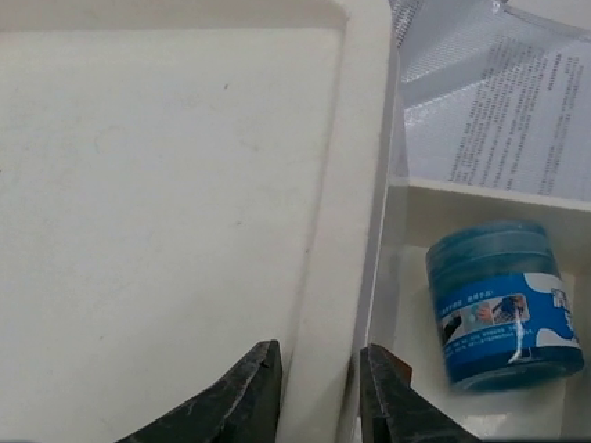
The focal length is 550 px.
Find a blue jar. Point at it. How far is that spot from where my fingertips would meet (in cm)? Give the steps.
Where the fingertips would meet: at (321, 358), depth ~ 14.9 cm
Blue jar: at (507, 334), depth ~ 26.6 cm
Ahead = object depth - fingertip depth = 26.6 - 14.9 = 11.7 cm
Right of the fingertips ~ 8.7 cm
Down from the fingertips ~ 0.1 cm
Distance = sqrt(ahead**2 + right**2 + down**2) = sqrt(11.7**2 + 8.7**2 + 0.1**2) = 14.6 cm
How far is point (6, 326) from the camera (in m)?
0.17
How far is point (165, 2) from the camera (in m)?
0.20
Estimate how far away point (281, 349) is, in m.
0.15
